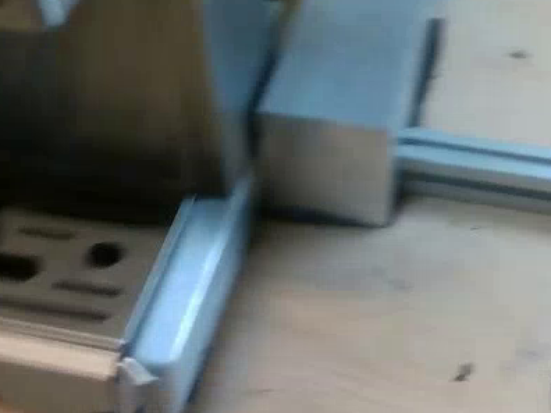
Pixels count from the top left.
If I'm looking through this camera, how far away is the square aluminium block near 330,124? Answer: 47.6 centimetres
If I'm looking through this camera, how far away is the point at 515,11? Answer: 68.7 centimetres
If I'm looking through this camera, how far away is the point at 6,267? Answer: 44.5 centimetres
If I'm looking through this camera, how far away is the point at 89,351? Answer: 39.9 centimetres
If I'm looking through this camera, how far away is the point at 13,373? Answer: 40.7 centimetres
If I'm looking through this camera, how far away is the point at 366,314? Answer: 47.6 centimetres
